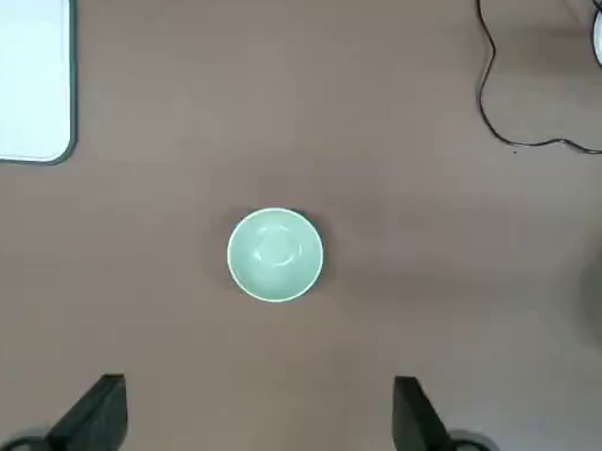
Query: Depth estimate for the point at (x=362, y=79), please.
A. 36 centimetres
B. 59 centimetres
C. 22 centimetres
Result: B. 59 centimetres
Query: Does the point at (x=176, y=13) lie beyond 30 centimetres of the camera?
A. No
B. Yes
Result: B. Yes
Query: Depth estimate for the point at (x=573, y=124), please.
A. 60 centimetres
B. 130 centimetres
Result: A. 60 centimetres
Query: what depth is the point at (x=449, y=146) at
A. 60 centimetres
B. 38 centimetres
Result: A. 60 centimetres
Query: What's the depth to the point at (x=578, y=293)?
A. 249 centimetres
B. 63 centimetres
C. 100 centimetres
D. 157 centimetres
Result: B. 63 centimetres
